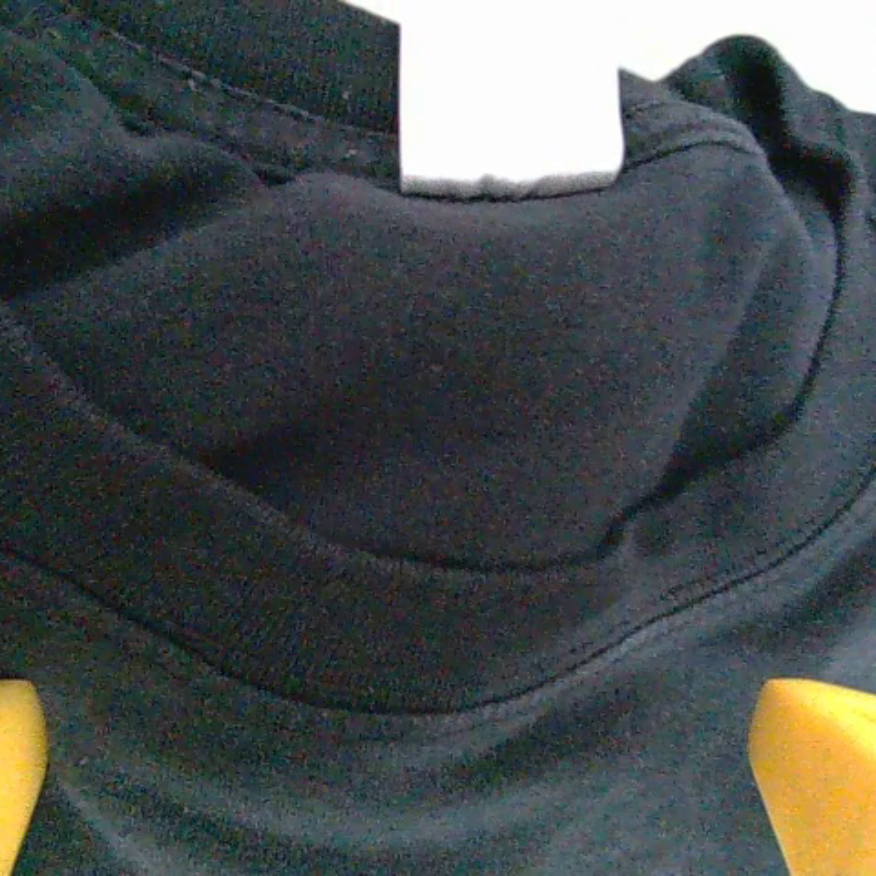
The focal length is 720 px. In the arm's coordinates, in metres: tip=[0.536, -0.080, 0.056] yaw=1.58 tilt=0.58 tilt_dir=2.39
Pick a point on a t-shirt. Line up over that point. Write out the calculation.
T-shirt: at (398, 533)
Going straight down, the gripper lands at: (400, 716)
Offset right in the image ≈ -0.001 m
Offset up in the image ≈ 0.024 m
Image right, in the arm's axes = (cos(yaw), sin(yaw)) = (cos(1.58), sin(1.58)) = (-0.009, 1.000)
Image up, in the arm's axes = (-sin(yaw), cos(yaw)) = (-1.000, -0.009)
Move = offset right · image right + offset up · image up = -0.001 · (-0.009, 1.000) + 0.024 · (-1.000, -0.009) = (-0.024, -0.001) m
Goal = tip + move = (0.536, -0.080) + (-0.024, -0.001) = (0.512, -0.081) m
Distance to move = √((-0.024)² + (-0.001)²) = 0.024 m
Lined up before the move (within 0.02 m)? 0.024 ≥ 0.02, so no
